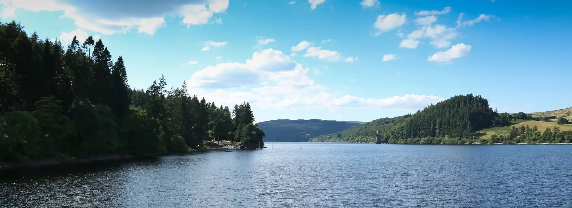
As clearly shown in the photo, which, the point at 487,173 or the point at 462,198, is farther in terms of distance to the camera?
the point at 487,173

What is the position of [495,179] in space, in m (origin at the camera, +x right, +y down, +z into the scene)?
(38.06, 13.84, 67.31)

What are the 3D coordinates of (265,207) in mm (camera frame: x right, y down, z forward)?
(-2446, 12228, 43719)

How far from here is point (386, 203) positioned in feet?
150

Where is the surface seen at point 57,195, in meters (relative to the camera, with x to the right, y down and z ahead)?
(-30.17, 12.08, 48.97)

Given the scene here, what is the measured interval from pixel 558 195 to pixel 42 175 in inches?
3353

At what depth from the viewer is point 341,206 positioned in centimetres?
4419

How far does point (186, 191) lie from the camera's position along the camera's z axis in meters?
54.1

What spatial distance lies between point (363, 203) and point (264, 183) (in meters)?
22.5

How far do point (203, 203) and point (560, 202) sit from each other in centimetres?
4425

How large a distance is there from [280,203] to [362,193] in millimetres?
13400

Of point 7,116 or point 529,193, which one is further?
point 7,116

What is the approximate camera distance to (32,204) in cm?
4256

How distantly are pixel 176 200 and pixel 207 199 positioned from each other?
393 cm

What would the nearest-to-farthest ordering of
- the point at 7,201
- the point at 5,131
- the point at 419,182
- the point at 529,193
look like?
the point at 7,201, the point at 529,193, the point at 419,182, the point at 5,131

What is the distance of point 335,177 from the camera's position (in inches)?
2844

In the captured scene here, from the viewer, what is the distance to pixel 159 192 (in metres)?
53.2

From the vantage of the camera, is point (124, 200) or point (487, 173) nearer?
point (124, 200)

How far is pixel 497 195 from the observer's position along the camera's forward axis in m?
51.2

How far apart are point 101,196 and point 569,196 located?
62.5 m

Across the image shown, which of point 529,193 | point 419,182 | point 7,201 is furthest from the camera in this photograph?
point 419,182

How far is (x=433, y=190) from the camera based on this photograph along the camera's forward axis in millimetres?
55719

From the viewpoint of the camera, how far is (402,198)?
49.2m
